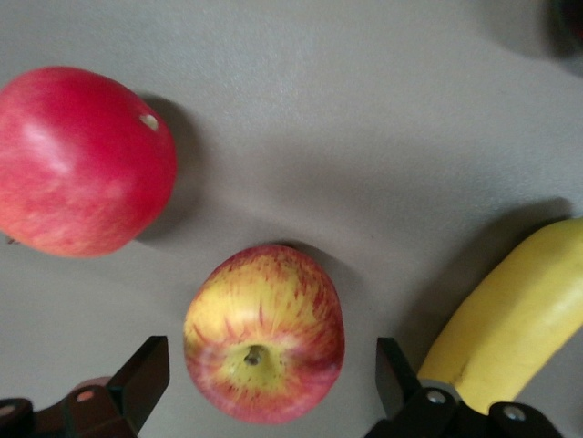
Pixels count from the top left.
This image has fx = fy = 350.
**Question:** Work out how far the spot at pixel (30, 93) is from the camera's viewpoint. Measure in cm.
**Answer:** 12.2 cm

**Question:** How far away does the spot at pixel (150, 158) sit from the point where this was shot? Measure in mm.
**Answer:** 142 mm

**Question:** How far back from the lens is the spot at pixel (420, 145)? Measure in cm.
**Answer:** 17.4 cm

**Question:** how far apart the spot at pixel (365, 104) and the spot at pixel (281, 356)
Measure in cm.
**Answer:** 12.2 cm

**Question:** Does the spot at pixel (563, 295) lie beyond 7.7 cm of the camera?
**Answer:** yep

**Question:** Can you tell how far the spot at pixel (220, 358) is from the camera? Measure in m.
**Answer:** 0.142 m

